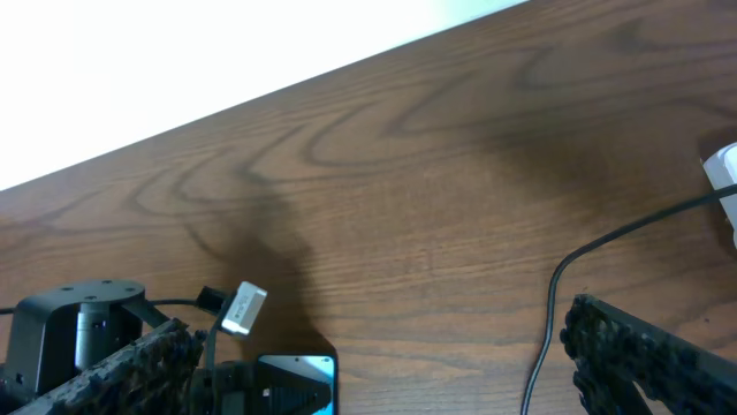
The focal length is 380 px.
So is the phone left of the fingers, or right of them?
Left, as far as I can tell.
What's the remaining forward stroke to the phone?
It's 18.3 cm.
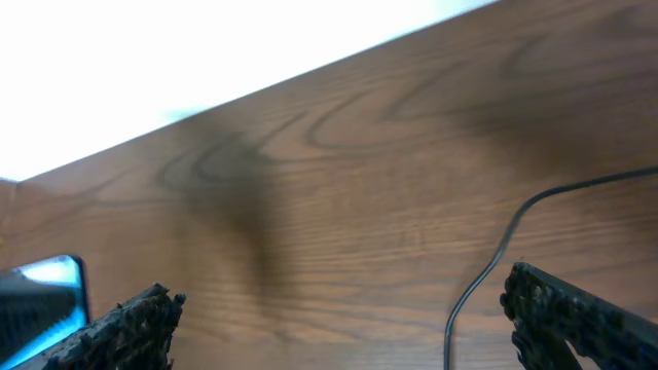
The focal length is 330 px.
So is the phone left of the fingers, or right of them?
Left, as far as I can tell.
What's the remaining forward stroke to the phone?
It's 9.2 cm.
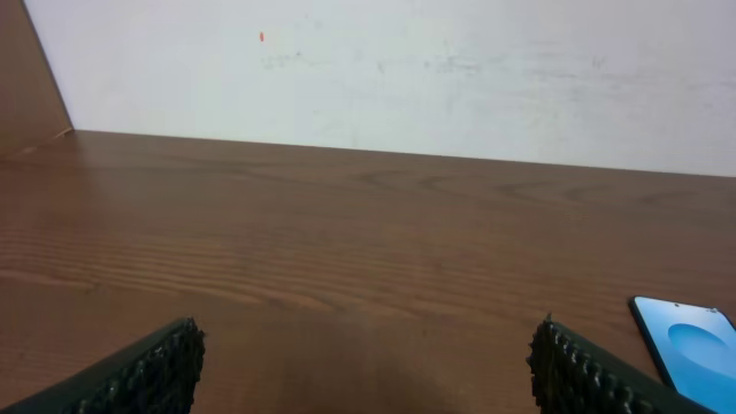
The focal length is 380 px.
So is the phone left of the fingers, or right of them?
Right, as far as I can tell.
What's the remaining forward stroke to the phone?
It's 16.0 cm.
